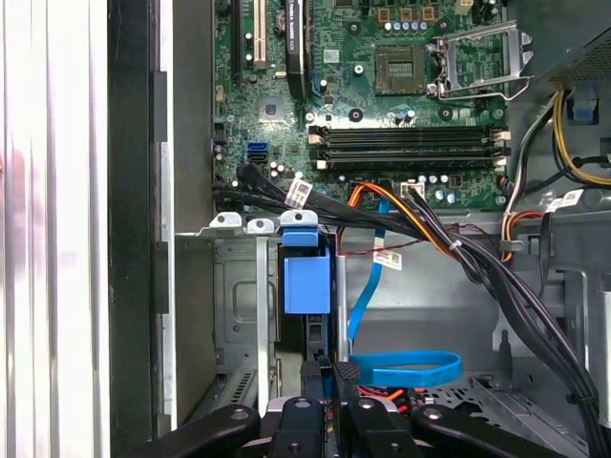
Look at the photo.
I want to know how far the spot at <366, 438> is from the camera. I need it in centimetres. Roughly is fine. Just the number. 9
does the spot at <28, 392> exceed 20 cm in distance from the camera yes
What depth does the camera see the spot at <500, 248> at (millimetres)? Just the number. 302
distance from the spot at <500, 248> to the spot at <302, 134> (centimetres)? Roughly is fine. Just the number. 19
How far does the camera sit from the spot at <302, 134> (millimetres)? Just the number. 319
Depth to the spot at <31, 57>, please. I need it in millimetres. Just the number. 349
